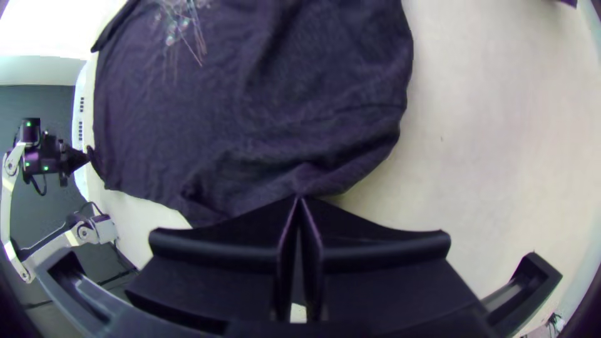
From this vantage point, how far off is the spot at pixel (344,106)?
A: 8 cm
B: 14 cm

B

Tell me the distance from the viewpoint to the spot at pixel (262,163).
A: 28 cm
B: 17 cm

B

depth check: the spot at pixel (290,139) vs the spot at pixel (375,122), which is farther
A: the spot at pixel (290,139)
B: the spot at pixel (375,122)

A

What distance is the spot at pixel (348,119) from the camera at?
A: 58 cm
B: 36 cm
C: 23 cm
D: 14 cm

D

